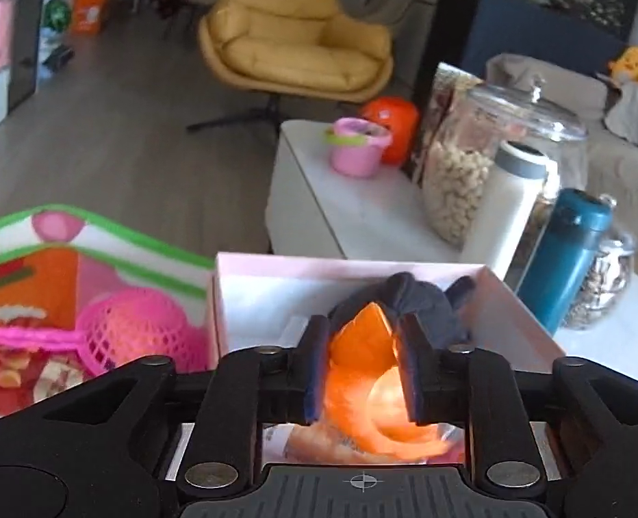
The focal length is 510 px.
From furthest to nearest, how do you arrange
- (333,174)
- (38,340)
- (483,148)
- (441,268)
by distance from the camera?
1. (333,174)
2. (483,148)
3. (441,268)
4. (38,340)

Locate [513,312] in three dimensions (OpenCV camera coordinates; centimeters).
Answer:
(13.1, 3.8, 33.1)

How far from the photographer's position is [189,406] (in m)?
0.091

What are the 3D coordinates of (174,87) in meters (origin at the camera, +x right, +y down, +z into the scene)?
(-0.798, -0.906, 2.598)

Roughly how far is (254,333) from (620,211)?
1454 millimetres

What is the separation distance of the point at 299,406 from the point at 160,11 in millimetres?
4029

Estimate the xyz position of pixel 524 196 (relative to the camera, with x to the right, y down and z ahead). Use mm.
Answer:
(239, -71, 563)

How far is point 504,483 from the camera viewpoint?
0.197ft

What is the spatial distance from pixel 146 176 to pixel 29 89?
100.0 cm

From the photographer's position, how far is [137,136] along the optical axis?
1959 mm

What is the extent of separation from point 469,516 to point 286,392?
0.157 feet

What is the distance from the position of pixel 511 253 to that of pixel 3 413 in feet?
1.865

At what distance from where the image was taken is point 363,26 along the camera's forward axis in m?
1.944

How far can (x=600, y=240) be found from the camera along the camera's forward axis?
47.2 cm

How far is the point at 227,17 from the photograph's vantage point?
1677 mm

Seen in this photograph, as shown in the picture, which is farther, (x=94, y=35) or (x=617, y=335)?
(x=94, y=35)

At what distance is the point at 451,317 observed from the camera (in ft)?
0.986

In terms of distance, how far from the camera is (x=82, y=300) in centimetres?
33.3

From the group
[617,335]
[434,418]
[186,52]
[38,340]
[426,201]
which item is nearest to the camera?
[434,418]

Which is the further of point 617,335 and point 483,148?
point 483,148

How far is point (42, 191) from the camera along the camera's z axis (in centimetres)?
143.5

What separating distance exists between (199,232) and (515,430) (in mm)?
1438
